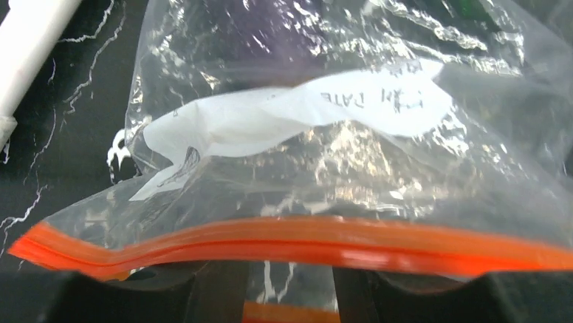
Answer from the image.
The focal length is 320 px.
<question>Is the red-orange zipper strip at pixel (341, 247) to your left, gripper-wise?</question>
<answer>no</answer>
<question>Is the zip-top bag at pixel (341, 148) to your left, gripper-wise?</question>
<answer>no</answer>
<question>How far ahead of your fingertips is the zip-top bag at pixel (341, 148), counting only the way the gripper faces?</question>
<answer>About 6.0 centimeters.</answer>
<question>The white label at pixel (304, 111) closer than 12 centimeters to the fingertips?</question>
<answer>yes</answer>
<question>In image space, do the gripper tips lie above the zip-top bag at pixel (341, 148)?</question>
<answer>No.</answer>
